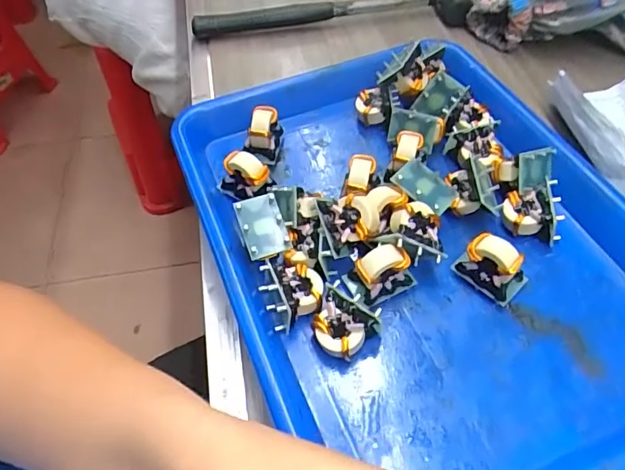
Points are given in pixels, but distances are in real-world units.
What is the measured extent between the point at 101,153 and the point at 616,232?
1.463 m

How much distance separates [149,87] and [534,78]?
619 millimetres

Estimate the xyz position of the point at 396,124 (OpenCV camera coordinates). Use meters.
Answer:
(0.062, -0.083, 0.368)

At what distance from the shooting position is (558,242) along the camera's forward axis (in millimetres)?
319

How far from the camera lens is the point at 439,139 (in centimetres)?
36.7

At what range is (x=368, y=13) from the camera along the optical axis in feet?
1.565

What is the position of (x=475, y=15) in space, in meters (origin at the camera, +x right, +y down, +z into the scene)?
(0.150, -0.202, 0.453)

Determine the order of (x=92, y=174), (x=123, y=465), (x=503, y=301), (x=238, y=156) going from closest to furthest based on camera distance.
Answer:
(x=123, y=465) → (x=503, y=301) → (x=238, y=156) → (x=92, y=174)

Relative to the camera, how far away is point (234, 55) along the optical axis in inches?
18.87

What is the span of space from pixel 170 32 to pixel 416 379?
0.705 metres

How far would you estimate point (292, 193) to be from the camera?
1.016 ft

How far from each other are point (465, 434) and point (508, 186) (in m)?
0.165

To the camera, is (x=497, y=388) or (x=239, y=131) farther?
(x=239, y=131)

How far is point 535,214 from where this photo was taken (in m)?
0.314

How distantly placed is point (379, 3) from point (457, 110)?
0.174 m

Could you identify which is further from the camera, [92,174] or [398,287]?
[92,174]

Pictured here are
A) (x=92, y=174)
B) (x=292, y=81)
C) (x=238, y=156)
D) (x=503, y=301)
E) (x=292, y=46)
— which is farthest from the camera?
(x=92, y=174)

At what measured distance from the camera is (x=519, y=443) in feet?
0.827

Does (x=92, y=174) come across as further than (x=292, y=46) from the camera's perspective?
Yes

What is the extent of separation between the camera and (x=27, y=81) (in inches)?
61.19

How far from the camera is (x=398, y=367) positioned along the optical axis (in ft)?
0.909

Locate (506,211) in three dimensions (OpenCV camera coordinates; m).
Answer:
(0.127, -0.015, 0.323)
